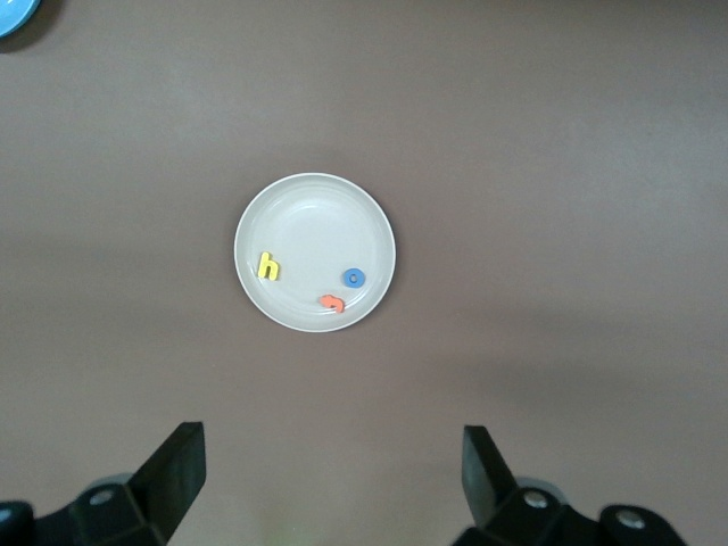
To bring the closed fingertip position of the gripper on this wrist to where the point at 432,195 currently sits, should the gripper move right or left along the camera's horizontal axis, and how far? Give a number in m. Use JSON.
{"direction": "right", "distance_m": 0.093}

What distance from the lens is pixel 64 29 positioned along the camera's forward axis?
0.527 metres

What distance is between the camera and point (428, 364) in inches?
23.15

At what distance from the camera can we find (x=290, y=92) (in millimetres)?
530

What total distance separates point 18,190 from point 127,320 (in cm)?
21.5

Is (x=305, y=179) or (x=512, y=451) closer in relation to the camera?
(x=305, y=179)

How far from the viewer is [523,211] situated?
0.546m

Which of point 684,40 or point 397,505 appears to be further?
point 397,505

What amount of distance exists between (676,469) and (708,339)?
0.188 m

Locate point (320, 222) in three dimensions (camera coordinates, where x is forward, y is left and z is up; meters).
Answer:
(0.553, 0.058, 0.066)

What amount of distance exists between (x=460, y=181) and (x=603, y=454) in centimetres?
42.5

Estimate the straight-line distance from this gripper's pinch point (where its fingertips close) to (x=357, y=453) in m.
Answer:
0.491

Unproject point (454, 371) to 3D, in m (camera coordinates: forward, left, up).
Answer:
(0.589, -0.117, -0.129)

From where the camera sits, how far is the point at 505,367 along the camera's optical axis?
0.585 metres

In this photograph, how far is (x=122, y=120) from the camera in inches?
21.41

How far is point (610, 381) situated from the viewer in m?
0.583

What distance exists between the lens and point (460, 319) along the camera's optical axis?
0.575 metres

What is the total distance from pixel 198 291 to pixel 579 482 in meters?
0.587

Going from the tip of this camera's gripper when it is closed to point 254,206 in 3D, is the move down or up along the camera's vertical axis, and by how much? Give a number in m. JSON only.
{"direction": "up", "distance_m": 0.143}

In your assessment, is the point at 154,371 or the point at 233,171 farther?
the point at 154,371

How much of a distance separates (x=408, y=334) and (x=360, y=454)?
188 millimetres

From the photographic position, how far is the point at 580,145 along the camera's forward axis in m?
0.529

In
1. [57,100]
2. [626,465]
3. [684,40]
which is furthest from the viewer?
[626,465]

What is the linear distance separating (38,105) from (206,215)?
24.7cm

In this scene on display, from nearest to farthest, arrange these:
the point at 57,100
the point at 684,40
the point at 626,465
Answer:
1. the point at 684,40
2. the point at 57,100
3. the point at 626,465

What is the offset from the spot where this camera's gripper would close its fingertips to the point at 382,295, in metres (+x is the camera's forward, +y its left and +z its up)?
(0.387, -0.031, 0.034)

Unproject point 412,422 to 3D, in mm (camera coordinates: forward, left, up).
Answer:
(605, -63, -203)
